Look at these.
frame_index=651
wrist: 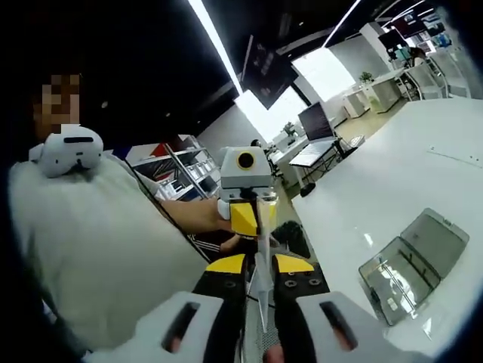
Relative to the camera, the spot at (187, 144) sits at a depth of 3.0 meters.
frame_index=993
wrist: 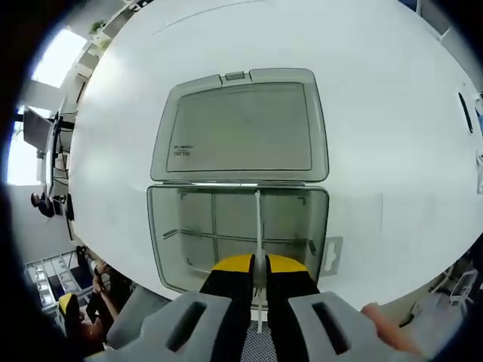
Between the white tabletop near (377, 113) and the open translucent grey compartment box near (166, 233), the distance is 0.3 meters.
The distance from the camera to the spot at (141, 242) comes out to 0.2 meters.
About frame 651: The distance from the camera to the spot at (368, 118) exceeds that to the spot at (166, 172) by 0.7 meters.
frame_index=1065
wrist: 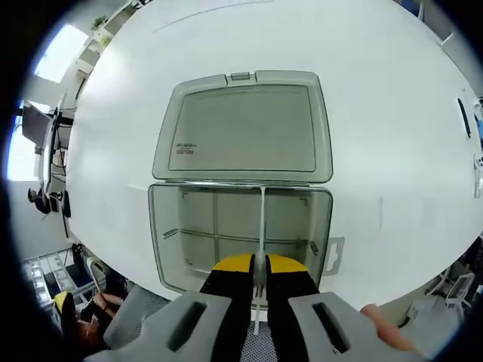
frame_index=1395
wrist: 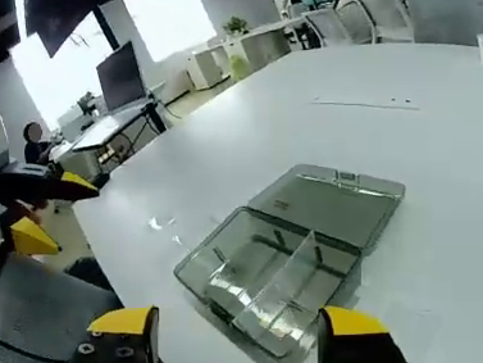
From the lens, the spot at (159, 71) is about 4.5 meters away.
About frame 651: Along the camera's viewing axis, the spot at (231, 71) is 2.5 meters out.
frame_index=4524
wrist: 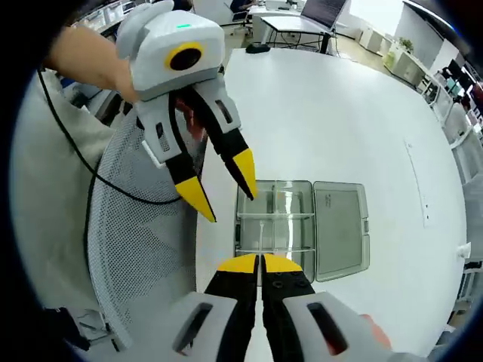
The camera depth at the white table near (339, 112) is 0.3 meters.
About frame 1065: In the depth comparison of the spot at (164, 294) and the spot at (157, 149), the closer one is the spot at (157, 149).
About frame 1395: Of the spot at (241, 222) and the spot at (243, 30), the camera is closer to the spot at (241, 222).
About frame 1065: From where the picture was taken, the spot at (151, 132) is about 0.2 meters away.
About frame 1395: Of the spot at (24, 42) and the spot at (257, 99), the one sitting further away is the spot at (24, 42).
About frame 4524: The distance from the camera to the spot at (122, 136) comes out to 0.2 meters.
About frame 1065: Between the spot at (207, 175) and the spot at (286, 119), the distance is 0.1 meters.
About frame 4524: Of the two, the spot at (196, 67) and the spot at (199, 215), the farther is the spot at (199, 215).
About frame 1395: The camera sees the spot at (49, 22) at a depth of 0.8 meters.
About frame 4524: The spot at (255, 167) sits 0.3 meters from the camera.
